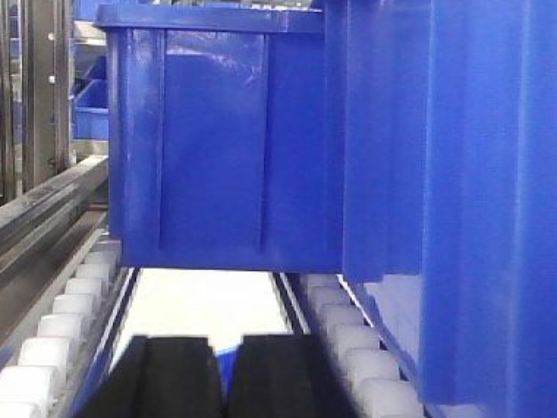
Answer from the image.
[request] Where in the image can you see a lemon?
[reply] No lemon visible.
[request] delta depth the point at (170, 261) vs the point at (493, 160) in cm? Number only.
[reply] 28.6
